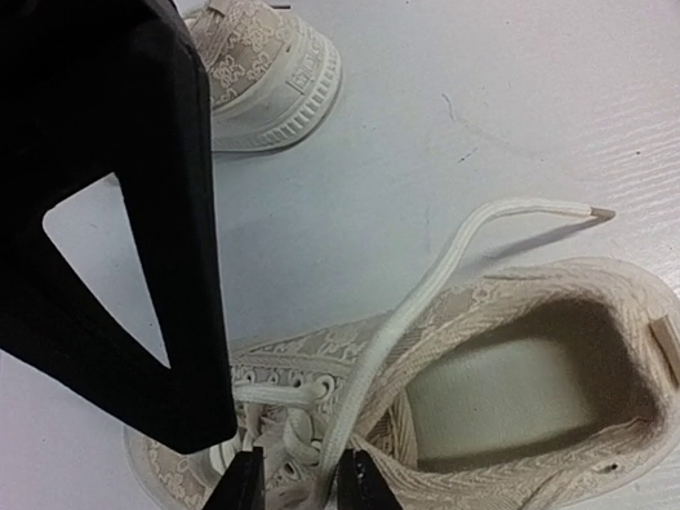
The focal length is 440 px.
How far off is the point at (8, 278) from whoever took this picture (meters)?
The camera is 0.063 meters from the point at (8, 278).
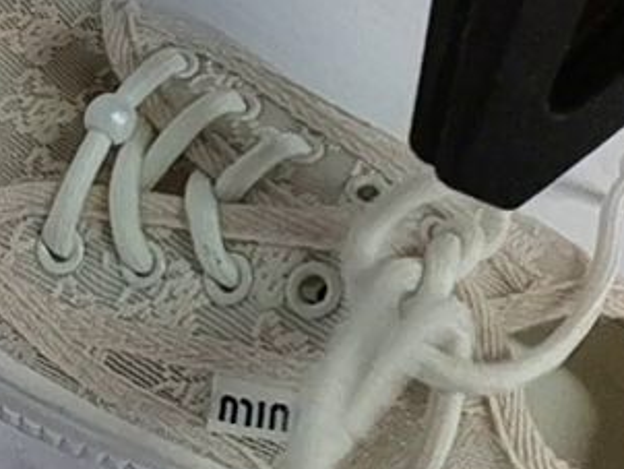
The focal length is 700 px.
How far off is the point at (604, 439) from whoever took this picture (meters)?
The camera is 0.155 meters from the point at (604, 439).
